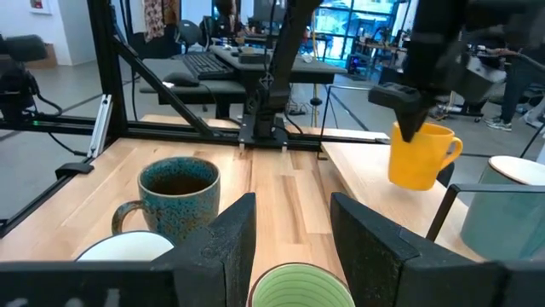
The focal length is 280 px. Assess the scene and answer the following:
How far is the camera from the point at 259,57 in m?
1.057

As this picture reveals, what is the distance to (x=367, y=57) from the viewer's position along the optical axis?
459.0cm

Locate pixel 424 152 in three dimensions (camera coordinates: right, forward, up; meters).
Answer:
(0.242, 0.430, 0.005)

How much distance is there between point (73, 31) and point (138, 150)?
4.749 m

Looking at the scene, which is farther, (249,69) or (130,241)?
(249,69)

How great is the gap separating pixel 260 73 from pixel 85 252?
82.5 cm

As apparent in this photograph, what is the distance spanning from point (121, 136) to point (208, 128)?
216 mm

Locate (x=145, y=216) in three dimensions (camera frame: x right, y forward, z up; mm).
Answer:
(-155, 343, -76)

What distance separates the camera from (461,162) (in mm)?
2730

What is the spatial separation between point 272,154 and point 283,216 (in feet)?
0.771

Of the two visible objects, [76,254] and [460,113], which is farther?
[460,113]

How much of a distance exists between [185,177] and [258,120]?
340 millimetres

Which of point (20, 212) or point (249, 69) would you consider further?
point (249, 69)

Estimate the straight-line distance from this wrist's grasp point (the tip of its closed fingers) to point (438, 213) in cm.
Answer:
22.9

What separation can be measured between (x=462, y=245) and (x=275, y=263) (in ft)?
0.865

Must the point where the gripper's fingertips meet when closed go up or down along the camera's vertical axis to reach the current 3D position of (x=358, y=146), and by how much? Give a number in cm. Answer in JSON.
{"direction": "up", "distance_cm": 4.1}

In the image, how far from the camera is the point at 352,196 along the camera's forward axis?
48.9 centimetres

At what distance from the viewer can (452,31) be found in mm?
328

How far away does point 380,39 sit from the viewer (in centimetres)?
449.6

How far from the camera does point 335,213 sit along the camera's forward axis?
0.097 m

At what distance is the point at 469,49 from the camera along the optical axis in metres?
0.341

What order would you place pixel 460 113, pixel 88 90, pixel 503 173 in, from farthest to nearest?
pixel 460 113 > pixel 88 90 > pixel 503 173

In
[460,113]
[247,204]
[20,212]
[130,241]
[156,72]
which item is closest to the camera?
[247,204]

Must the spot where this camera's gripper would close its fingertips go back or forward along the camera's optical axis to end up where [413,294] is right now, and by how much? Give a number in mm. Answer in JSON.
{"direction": "back", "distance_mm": 54}

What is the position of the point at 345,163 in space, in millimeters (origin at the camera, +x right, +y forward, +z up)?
(159, 584, -17)

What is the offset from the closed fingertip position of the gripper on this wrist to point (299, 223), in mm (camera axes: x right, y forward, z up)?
(39, 356, -95)

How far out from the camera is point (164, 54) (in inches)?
148.62
